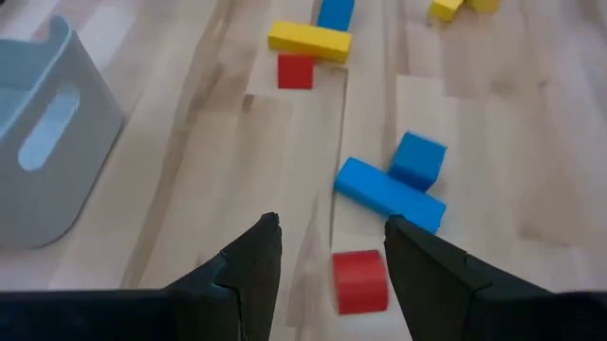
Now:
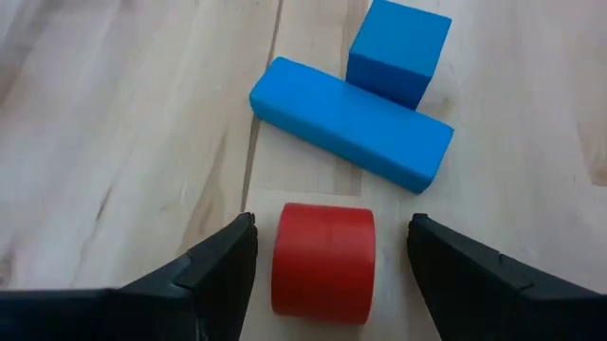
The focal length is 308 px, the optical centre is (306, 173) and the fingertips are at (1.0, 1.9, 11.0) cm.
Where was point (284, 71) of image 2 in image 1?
[354, 165]
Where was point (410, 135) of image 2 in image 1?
[422, 208]
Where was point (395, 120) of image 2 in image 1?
[415, 199]
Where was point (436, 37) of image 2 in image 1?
[438, 157]
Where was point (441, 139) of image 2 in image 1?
[439, 210]
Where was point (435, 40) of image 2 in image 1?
[438, 158]
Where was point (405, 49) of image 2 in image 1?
[422, 163]
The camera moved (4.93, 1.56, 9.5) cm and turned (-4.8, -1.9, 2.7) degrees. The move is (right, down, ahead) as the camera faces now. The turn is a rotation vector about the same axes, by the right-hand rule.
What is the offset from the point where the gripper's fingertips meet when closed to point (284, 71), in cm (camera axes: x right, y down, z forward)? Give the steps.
Same point in image 1: (354, 165)
Lens distortion: small
Without the rotation = (354, 165) rotated by (4.8, 1.9, -2.7) degrees = (364, 136)
Shift in x = 364 - 284 = 80 px
Pixels from centre = 364 - 306 = 58 px
Depth = (focal length · move right - pixels from centre · move ahead) / shift = (308 · 4.93 - 58 · 9.5) / 80 = (1518.44 - 551) / 80 = 967.44 / 80 = 12.1 cm
Right of the camera = (x - centre x) · depth / focal length = (284 - 306) · 12.1 / 308 = -0.9 cm
Down from the camera = (y - centre y) · depth / focal length = (71 - 173) · 12.1 / 308 = -4.0 cm
From the fingertips = (right, down, depth) - fingertips = (-0.9, -4.0, 12.1) - (1.0, 1.9, 11.0) = (-1.9, -5.9, 1.1) cm
Between the fingers? no
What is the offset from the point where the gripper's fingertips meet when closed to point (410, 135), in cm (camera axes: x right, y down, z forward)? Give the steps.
Same point in image 1: (422, 208)
Lens distortion: small
Without the rotation = (422, 208) rotated by (4.8, 1.9, -2.7) degrees = (434, 177)
Shift in y = 177 - 135 = 42 px
Pixels from centre = 177 - 173 = 4 px
Depth = (focal length · move down - pixels from centre · move ahead) / shift = (308 · 1.56 - 4 · 9.5) / 42 = (480.48 - 38) / 42 = 442.48 / 42 = 10.5 cm
Right of the camera = (x - centre x) · depth / focal length = (410 - 306) · 10.5 / 308 = 3.5 cm
Down from the camera = (y - centre y) · depth / focal length = (135 - 173) · 10.5 / 308 = -1.3 cm
From the fingertips = (right, down, depth) - fingertips = (3.5, -1.3, 10.5) - (1.0, 1.9, 11.0) = (2.5, -3.2, -0.5) cm
Between the fingers? no
